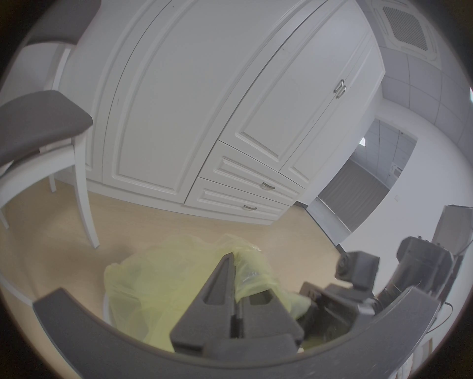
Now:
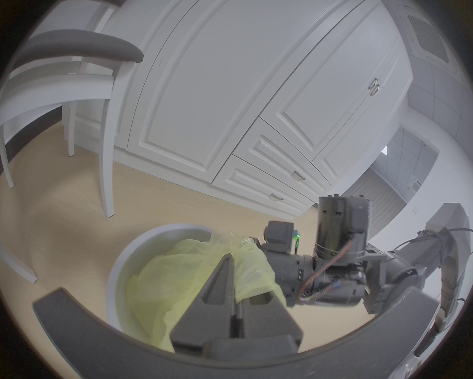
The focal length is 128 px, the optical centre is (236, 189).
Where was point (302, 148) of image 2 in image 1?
[267, 161]
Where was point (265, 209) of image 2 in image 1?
[241, 219]
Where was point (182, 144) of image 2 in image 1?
[151, 174]
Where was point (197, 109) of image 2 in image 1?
[158, 141]
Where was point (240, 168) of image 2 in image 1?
[208, 187]
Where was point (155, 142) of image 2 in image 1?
[125, 173]
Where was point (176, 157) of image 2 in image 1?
[147, 185]
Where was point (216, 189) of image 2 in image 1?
[189, 207]
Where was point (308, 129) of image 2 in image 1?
[270, 143]
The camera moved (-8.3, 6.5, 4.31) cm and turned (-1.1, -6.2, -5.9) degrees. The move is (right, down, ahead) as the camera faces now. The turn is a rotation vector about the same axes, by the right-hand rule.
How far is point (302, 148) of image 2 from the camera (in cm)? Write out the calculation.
Match in image 1: (267, 161)
Lens distortion: too large to triangulate
Depth ≈ 55.7 cm
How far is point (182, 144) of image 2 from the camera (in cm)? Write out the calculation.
Match in image 1: (151, 174)
Lens distortion: too large to triangulate
Depth ≈ 45.5 cm
